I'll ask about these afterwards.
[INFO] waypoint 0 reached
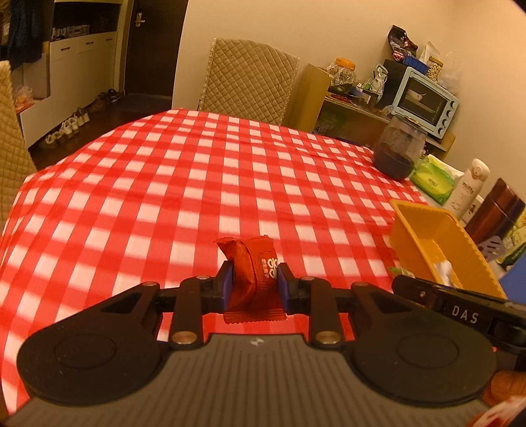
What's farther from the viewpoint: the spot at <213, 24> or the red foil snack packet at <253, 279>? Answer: spot at <213, 24>
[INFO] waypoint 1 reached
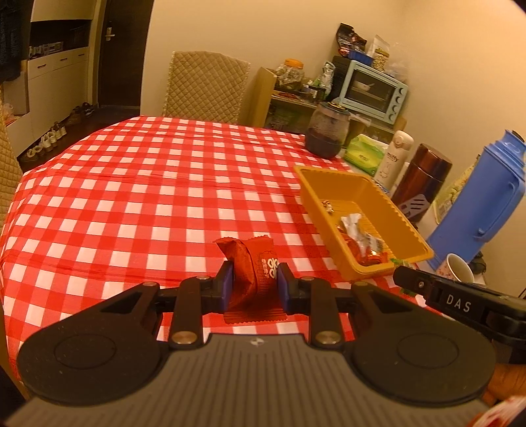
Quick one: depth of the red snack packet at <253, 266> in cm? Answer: 13.8
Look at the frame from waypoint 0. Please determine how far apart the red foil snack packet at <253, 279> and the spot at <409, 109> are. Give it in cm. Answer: 138.2
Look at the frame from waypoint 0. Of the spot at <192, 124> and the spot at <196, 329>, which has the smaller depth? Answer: spot at <196, 329>
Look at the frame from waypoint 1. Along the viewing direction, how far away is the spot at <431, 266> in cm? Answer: 44.0
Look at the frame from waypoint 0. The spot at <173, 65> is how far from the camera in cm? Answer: 245.2
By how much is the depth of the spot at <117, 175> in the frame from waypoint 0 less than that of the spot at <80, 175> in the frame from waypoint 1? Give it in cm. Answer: 6.3
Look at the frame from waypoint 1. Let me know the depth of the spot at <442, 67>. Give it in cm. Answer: 90.4
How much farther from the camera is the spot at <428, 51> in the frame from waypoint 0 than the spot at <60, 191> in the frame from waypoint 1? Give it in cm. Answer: 62.2
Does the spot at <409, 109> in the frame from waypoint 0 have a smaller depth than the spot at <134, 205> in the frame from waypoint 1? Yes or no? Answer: no
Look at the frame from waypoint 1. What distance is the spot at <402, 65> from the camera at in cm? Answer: 115.5
